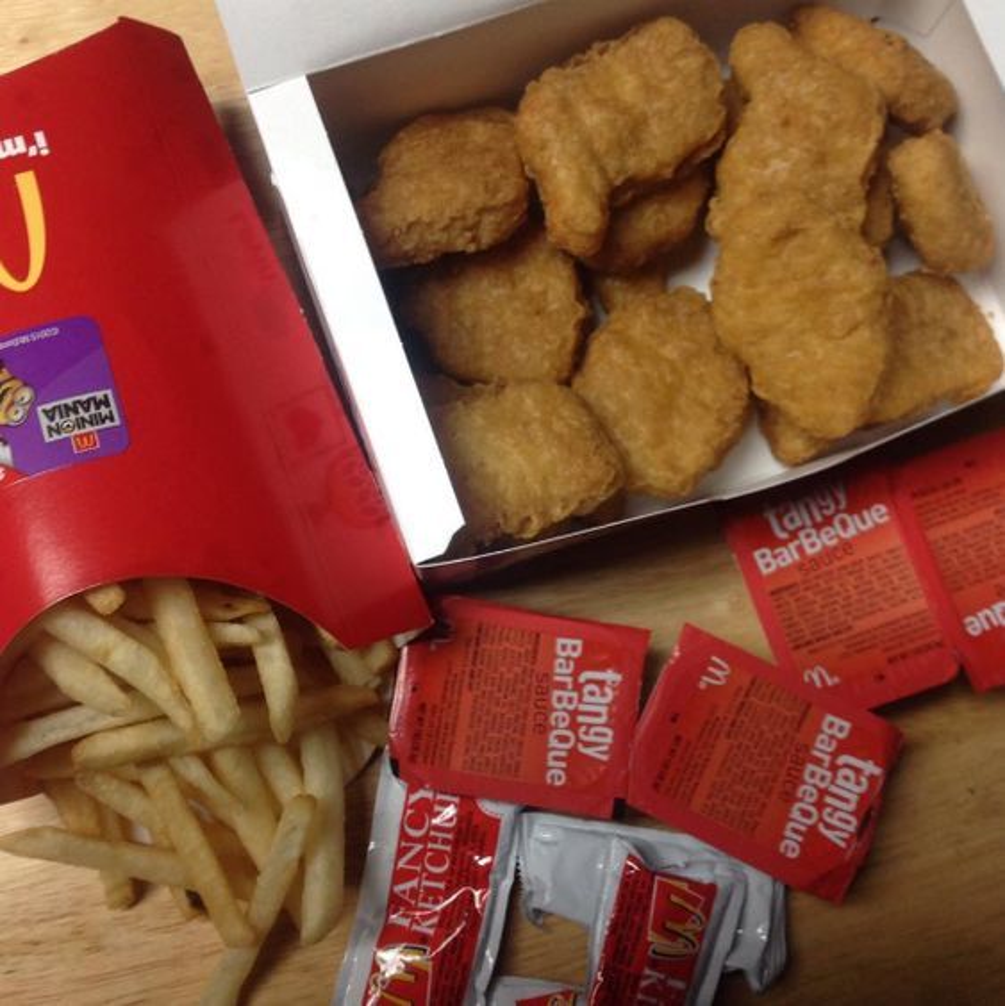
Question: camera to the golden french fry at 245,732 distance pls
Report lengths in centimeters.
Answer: 40.9

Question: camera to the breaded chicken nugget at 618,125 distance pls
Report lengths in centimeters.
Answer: 40.7

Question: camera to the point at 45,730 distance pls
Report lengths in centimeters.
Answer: 40.0

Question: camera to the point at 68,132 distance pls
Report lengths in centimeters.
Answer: 38.5

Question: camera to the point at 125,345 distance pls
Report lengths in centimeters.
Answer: 37.6

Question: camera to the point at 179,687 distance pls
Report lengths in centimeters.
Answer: 39.3

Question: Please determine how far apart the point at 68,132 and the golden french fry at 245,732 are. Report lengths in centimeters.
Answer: 15.3

